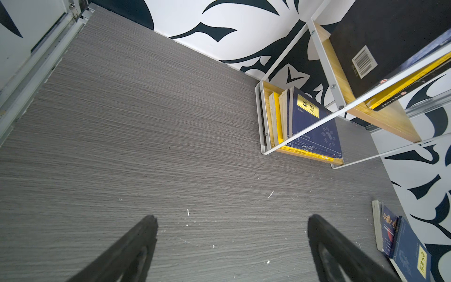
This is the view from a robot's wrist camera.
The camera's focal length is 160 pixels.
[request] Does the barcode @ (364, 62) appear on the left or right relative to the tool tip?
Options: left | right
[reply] right
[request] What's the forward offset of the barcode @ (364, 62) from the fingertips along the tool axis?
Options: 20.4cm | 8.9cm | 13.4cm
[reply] 20.4cm
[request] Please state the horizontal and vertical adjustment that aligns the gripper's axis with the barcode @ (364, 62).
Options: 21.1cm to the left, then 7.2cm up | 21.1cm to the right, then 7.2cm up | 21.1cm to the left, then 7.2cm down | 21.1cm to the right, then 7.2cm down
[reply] 21.1cm to the right, then 7.2cm up
